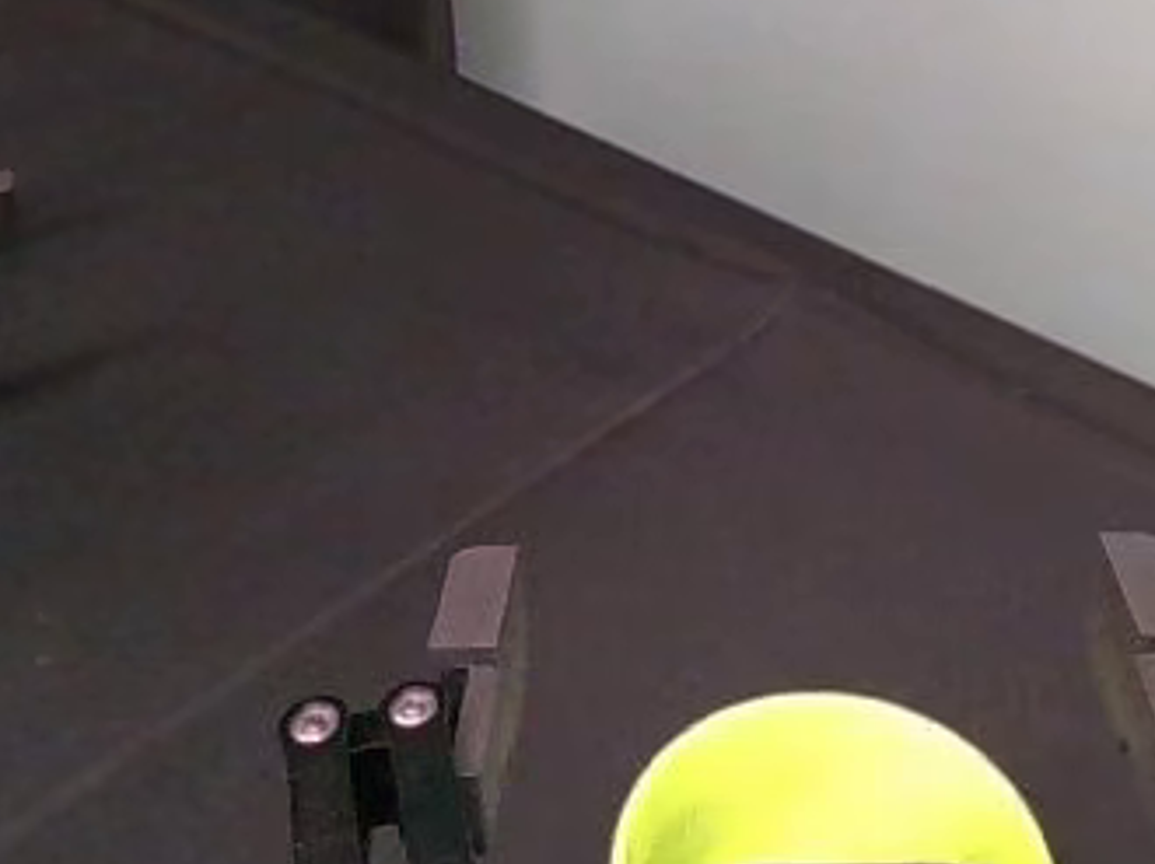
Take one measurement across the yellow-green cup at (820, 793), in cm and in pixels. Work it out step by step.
Real span ≈ 6.6 cm
Opposite edges: (628, 799), (1016, 787)
Span in the image = √((1016 − 628)² + (799 − 787)²) = 388 px
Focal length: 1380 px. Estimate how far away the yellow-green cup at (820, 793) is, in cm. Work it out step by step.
Distance = focal length × real span ÷ span in the image = 1380 × 6.6 ÷ 388 = 23.5 cm
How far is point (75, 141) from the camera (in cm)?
57.1
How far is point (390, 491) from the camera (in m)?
0.40
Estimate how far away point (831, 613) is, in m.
0.36
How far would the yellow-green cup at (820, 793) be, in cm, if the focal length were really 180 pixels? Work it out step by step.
Distance = focal length × real span ÷ span in the image = 180 × 6.6 ÷ 388 = 3.1 cm
